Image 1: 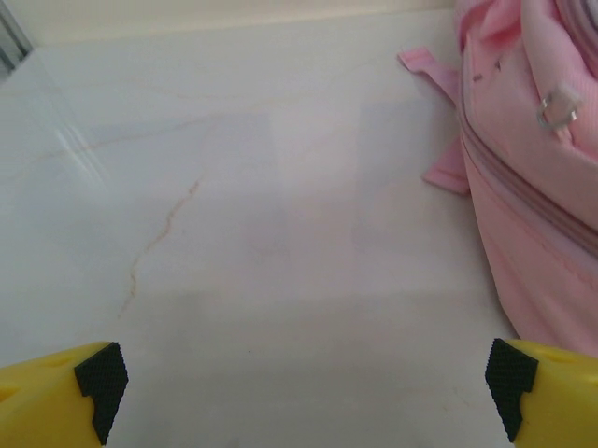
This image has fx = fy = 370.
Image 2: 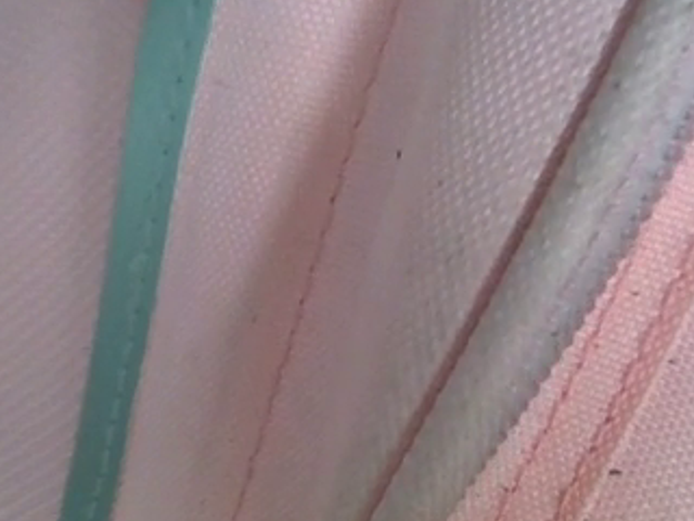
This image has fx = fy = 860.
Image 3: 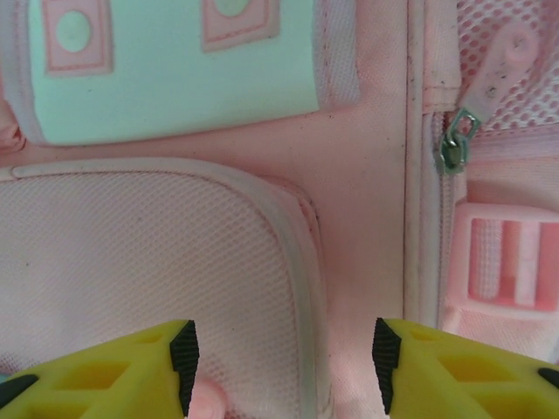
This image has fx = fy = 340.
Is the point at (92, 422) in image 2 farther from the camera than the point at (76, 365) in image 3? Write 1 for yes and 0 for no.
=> 1
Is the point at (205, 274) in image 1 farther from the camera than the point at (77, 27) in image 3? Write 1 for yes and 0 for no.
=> 1
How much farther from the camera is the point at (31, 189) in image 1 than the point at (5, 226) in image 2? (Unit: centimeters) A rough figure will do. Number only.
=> 13
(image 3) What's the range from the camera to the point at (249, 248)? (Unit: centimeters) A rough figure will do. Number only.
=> 10
